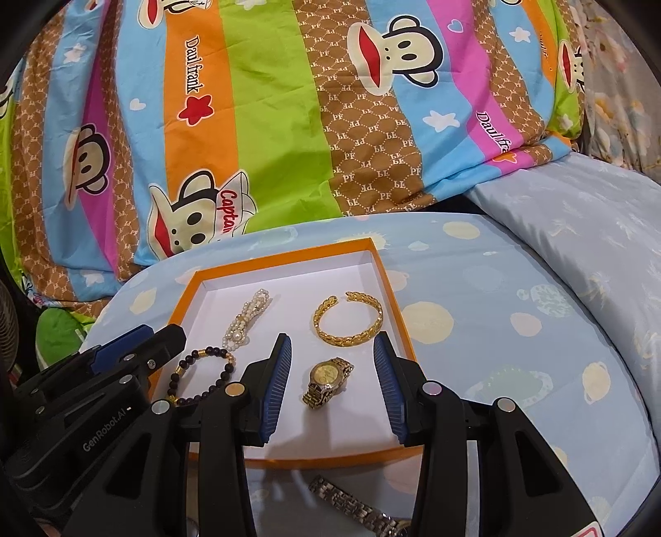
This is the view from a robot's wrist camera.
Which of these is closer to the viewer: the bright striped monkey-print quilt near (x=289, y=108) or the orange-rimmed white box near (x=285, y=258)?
the orange-rimmed white box

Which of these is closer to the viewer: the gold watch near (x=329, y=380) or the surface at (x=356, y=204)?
the gold watch near (x=329, y=380)

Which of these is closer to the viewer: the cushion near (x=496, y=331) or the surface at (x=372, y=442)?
the surface at (x=372, y=442)

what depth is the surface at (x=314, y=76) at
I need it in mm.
around 342 mm

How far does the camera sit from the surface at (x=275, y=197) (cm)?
around 38.9 cm

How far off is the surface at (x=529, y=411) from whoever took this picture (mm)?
around 116 mm

